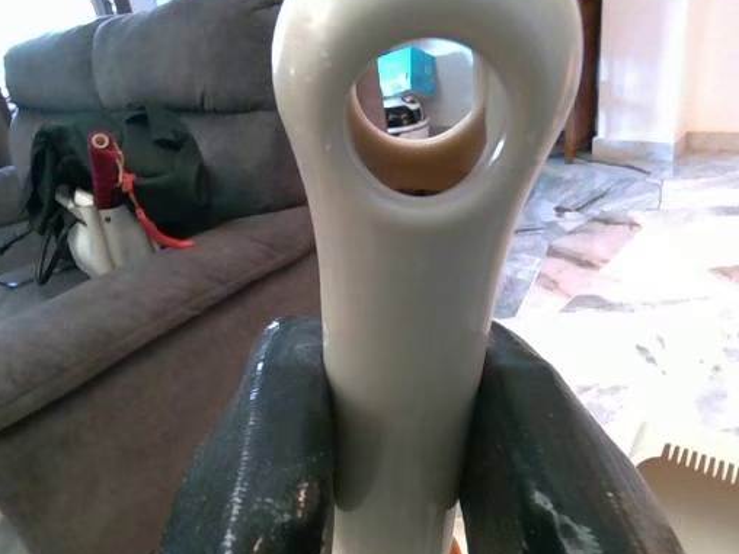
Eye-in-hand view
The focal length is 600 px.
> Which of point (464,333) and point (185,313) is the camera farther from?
Point (185,313).
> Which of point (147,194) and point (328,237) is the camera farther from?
Point (147,194).
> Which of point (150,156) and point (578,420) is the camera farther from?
Point (150,156).
